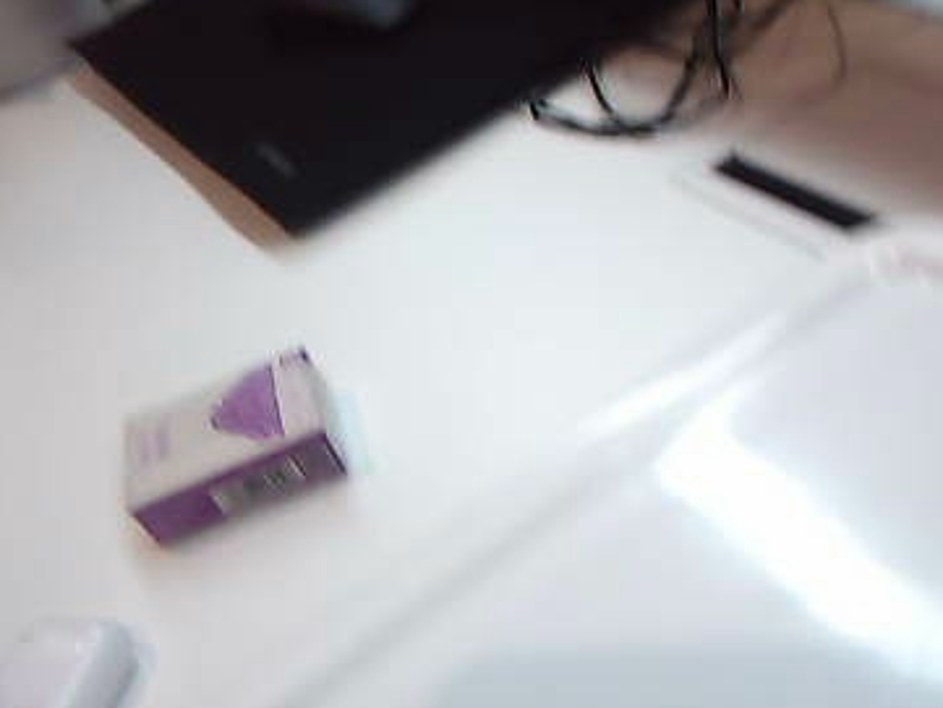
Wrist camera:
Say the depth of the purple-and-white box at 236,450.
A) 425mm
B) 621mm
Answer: A
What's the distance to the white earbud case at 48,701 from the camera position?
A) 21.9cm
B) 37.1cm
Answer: B
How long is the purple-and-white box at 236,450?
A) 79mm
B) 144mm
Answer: A
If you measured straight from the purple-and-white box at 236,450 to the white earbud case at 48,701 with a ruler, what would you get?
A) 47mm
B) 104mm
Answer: B
